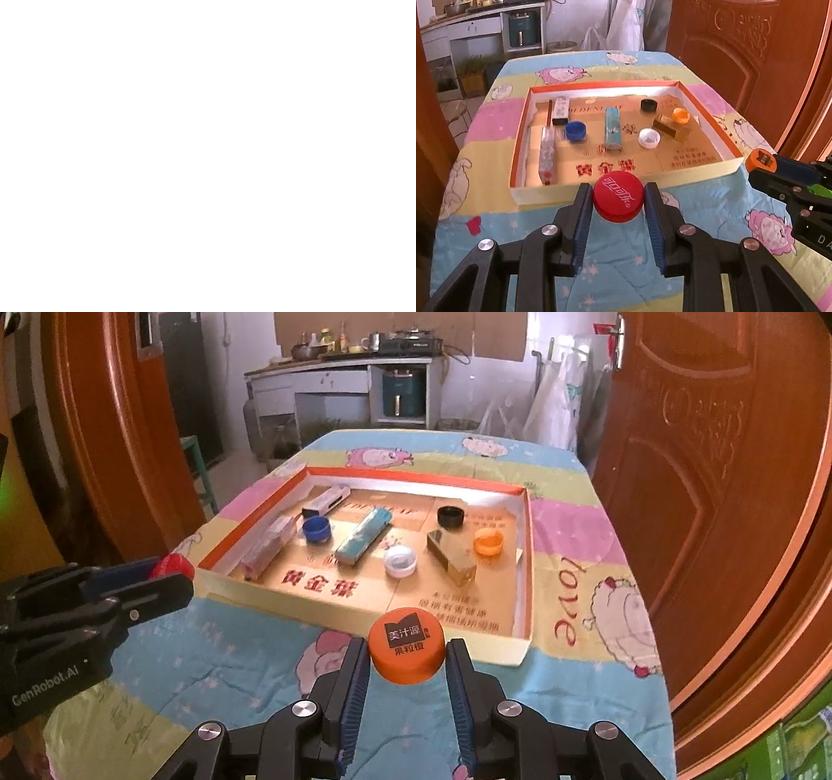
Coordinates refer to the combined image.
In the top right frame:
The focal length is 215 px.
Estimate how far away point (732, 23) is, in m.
0.645
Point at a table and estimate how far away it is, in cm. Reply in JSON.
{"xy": [489, 134], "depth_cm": 30.3}
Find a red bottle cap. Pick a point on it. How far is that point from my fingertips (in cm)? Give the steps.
Where the fingertips would meet: pixel (618, 189), depth ≈ 13.1 cm
Red bottle cap: pixel (618, 196), depth ≈ 11.5 cm
Forward = object depth - fingertip depth = 11.5 - 13.1 = -1.6 cm
Right of the fingertips ≈ 0.0 cm
Down from the fingertips ≈ 0.0 cm
Distance = sqrt(forward^2 + right^2 + down^2) = sqrt((-1.6)^2 + 0.0^2 + 0.0^2) = 1.6 cm
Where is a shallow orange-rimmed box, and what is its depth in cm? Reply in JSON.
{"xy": [711, 165], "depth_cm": 24.7}
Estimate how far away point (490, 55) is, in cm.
162.8
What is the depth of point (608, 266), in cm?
17.7
